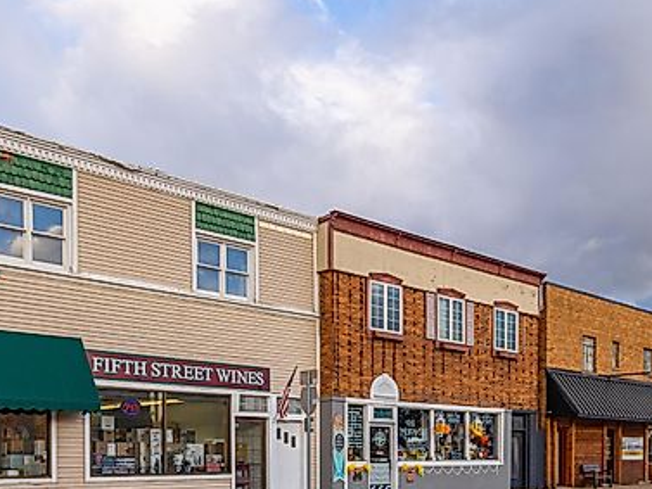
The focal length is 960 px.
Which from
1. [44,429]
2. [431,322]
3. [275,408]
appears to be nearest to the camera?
[44,429]

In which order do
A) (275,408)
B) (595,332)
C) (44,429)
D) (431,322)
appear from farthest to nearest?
(595,332)
(431,322)
(275,408)
(44,429)

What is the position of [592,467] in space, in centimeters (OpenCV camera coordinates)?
(861, 721, 3036)

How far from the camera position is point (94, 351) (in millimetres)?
18174

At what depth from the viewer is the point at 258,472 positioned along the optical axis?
2135 cm

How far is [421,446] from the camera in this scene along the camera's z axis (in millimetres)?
24925

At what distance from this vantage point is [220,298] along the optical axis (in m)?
20.8

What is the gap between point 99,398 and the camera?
1769 centimetres

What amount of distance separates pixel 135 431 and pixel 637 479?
2146cm

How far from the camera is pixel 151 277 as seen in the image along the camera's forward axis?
64.0 ft

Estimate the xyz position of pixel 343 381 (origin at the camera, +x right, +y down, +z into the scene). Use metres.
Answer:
(0.42, 3.27, 22.86)

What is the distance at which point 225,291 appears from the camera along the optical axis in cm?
2106

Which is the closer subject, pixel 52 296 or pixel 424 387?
pixel 52 296

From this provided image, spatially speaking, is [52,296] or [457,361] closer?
[52,296]

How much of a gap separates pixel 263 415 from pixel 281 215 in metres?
4.60

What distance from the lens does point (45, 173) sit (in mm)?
18070

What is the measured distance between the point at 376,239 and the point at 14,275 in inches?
382

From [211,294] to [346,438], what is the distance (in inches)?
197

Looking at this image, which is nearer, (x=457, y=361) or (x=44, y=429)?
(x=44, y=429)

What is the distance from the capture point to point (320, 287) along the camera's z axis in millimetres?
23144

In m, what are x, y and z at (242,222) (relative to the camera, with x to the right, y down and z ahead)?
(-1.81, -0.48, 21.45)

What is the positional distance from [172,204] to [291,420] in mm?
5704

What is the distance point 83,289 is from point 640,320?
2372 cm
